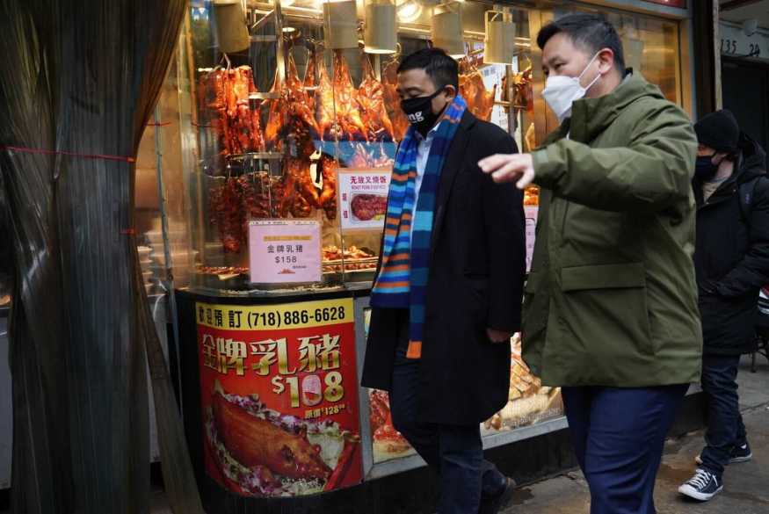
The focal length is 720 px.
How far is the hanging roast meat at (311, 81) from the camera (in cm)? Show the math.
Edge pixels: (313, 48), (309, 110)
Physical size ≈ 36.0 cm
Size in pixels = √((313 - 309)² + (110 - 48)²) = 62 px
Distance from the camera = focal length · physical size / size in pixels = 720 · 36.0 / 62 = 418.1 cm
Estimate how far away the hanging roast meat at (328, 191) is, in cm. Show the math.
Edge pixels: (328, 156), (328, 220)
Physical size ≈ 35.5 cm
Size in pixels = 220 - 156 = 64 px
Distance from the camera = focal length · physical size / size in pixels = 720 · 35.5 / 64 = 399.4 cm
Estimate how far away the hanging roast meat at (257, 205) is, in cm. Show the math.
Edge pixels: (245, 175), (245, 231)
Physical size ≈ 29.0 cm
Size in pixels = 231 - 175 = 56 px
Distance from the camera = focal length · physical size / size in pixels = 720 · 29.0 / 56 = 372.9 cm
